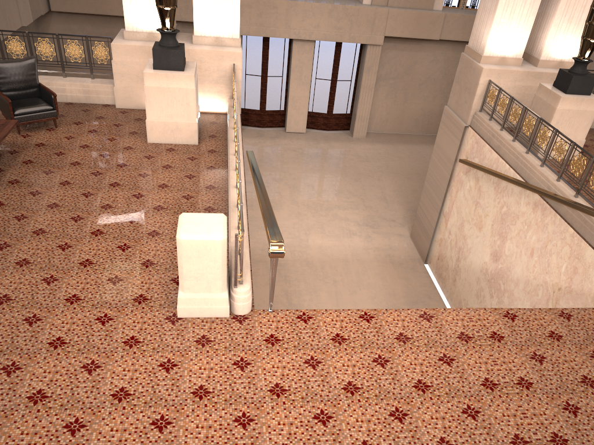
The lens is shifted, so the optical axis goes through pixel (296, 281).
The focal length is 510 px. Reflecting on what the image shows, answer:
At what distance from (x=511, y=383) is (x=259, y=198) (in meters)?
2.96

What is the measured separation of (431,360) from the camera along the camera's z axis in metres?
4.25

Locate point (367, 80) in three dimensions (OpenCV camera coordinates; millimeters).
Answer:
(2069, -5886, 15004)

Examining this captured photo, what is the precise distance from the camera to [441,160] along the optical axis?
989 cm

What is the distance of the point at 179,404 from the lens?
3.66 meters

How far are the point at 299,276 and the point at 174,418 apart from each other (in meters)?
6.59

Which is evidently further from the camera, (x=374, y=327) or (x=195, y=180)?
(x=195, y=180)

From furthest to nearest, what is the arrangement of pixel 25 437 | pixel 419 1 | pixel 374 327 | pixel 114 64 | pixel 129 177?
pixel 419 1, pixel 114 64, pixel 129 177, pixel 374 327, pixel 25 437

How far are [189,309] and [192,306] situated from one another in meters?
0.04

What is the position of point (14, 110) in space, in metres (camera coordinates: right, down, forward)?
(-3.79, -2.29, 6.86)

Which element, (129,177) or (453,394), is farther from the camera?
(129,177)

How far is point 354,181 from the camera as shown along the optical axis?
13.6m

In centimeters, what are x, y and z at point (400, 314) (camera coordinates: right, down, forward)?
(95, 31, 468)

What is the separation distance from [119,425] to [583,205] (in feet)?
17.8

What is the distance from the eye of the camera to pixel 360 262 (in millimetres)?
10591

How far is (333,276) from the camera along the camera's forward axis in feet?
33.2

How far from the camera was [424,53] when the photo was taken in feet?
50.0

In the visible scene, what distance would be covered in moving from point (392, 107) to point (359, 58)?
1.94 metres

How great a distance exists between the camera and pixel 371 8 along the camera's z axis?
13.8 m

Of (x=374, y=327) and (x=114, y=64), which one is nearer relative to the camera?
(x=374, y=327)

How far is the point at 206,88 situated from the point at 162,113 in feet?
4.71

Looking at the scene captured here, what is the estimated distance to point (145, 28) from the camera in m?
7.75

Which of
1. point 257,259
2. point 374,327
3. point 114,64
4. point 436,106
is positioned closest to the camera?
point 374,327
